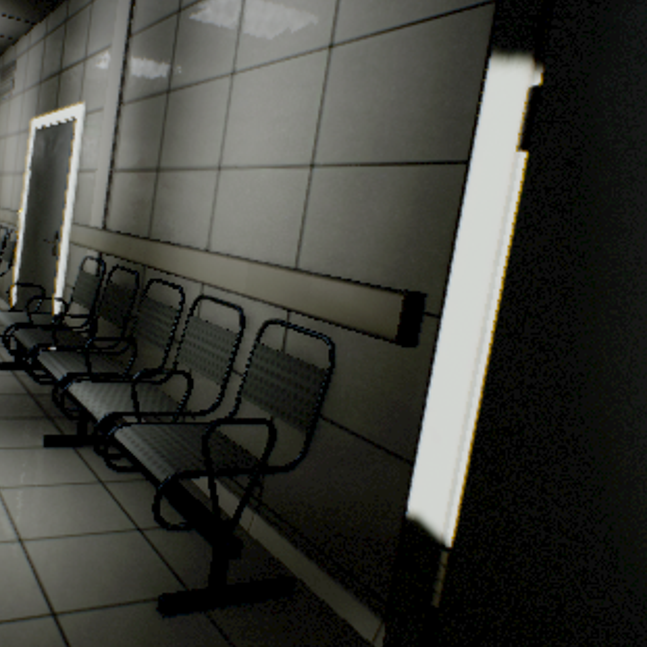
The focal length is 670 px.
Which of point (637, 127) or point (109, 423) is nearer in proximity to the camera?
point (637, 127)

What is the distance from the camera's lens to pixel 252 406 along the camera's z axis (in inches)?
120

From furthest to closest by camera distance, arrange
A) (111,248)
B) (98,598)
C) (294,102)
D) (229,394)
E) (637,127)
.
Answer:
1. (111,248)
2. (229,394)
3. (294,102)
4. (98,598)
5. (637,127)

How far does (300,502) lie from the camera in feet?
8.96

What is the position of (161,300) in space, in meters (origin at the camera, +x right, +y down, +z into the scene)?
(-0.99, -0.14, 3.90)

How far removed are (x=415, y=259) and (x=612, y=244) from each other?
2.21 feet

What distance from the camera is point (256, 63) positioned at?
319cm

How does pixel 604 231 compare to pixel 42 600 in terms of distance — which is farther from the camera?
pixel 42 600

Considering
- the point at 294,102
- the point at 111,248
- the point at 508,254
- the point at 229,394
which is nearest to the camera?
the point at 508,254

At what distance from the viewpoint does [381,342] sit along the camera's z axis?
242 centimetres

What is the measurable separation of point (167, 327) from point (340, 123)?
1.55 metres

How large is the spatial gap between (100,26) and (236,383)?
3.65 m

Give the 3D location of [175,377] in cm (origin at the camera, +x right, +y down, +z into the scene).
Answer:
(-85, 30, 368)

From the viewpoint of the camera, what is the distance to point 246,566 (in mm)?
2668

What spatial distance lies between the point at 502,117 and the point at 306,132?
1013 mm

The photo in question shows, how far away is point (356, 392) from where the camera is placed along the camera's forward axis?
251cm

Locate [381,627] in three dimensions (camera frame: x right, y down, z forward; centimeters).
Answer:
(17, 100, 232)

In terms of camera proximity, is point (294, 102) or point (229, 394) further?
point (229, 394)

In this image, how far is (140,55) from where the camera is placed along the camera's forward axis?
14.5 feet

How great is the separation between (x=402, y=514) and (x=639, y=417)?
863 mm

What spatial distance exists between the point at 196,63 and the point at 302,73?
1.12 meters

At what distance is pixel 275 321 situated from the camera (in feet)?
9.34

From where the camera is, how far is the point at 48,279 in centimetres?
577
